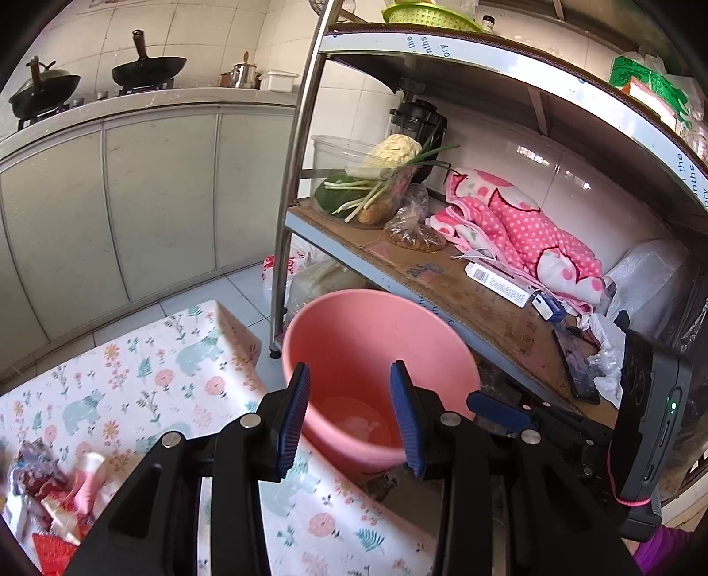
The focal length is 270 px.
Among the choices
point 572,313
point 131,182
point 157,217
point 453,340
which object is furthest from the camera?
point 157,217

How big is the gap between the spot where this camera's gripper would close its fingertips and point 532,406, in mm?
151

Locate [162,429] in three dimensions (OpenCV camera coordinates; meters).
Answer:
(-0.177, 0.119, 0.189)

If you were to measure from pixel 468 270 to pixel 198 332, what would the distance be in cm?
43.7

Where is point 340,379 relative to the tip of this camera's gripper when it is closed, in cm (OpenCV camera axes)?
(-1.9, 9.1, 29.9)

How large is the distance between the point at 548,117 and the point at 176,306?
1.271m

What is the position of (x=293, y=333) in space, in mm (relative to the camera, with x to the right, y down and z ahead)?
(-60, 33, 275)

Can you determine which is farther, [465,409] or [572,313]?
[572,313]

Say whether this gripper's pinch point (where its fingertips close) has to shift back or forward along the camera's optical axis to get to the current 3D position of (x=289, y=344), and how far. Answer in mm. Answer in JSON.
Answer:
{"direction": "forward", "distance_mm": 130}

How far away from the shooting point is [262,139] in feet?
2.749

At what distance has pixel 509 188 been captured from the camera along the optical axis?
0.535 meters

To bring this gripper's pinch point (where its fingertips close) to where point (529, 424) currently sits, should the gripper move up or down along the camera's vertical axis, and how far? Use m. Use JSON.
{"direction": "down", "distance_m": 0.055}

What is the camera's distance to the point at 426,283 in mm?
410

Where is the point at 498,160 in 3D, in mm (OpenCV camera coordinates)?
(379, -365, 565)

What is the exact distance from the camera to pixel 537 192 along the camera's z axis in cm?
53.0

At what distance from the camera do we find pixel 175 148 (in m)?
0.617

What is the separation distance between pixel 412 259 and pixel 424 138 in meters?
0.300

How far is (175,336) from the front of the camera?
0.264 metres

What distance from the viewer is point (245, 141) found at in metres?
0.793

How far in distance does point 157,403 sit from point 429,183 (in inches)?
30.54

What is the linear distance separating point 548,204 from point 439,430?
0.705m

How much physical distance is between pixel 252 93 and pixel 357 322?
85.9cm

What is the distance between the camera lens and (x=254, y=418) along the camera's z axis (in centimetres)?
7.6

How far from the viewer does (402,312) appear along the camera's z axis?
373 mm

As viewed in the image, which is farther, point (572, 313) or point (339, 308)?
point (572, 313)

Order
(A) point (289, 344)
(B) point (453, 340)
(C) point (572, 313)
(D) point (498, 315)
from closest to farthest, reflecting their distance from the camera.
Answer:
(A) point (289, 344) < (B) point (453, 340) < (D) point (498, 315) < (C) point (572, 313)
